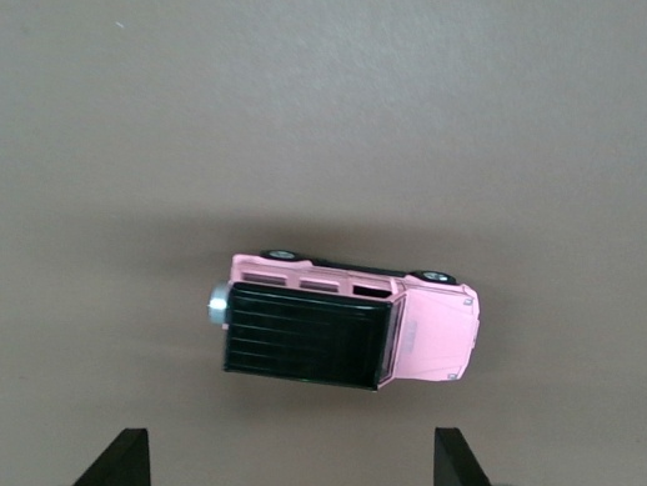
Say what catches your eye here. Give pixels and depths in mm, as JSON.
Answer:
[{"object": "toy", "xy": [345, 334], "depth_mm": 212}]

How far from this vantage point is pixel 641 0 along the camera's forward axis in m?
0.23

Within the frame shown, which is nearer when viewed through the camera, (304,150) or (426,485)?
(304,150)

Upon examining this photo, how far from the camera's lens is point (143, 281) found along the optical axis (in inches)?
10.15

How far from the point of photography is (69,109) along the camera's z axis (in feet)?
0.79

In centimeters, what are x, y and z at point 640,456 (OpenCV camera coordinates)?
(18.2, 12.3, 27.4)

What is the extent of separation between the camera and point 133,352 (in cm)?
26.6

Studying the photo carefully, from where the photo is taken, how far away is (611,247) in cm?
25.1

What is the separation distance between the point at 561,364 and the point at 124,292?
242 millimetres

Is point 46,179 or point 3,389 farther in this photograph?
point 3,389

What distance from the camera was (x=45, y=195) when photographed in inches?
9.81

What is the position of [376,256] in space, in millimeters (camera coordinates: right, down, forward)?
(28, 7, 254)

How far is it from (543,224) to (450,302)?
2.70 inches

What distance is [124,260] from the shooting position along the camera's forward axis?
0.26 meters

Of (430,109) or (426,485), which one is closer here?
(430,109)

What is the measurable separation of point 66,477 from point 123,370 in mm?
80

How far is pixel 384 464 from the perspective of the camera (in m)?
0.28

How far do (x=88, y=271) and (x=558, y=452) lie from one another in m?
0.28
